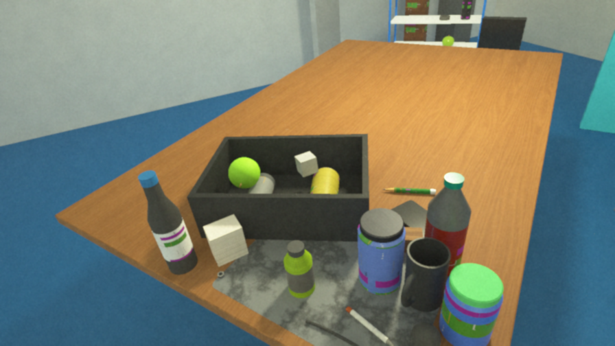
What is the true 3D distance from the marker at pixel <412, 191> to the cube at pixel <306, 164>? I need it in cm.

Taking depth into account, the marker at pixel <412, 191> and the cube at pixel <306, 164> are 26.7 centimeters apart.

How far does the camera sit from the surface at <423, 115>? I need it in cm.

From where the picture was taken, the surface at <423, 115> is about 123.2 centimeters away.

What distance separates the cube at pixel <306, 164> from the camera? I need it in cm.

The cube at pixel <306, 164> sits 87.6 centimeters from the camera.

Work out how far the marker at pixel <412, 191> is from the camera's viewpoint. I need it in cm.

Looking through the camera, the marker at pixel <412, 191> is about 89.0 centimeters away.

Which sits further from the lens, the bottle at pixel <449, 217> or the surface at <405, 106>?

When the surface at <405, 106> and the bottle at pixel <449, 217> are compared by camera distance, the farther is the surface at <405, 106>.

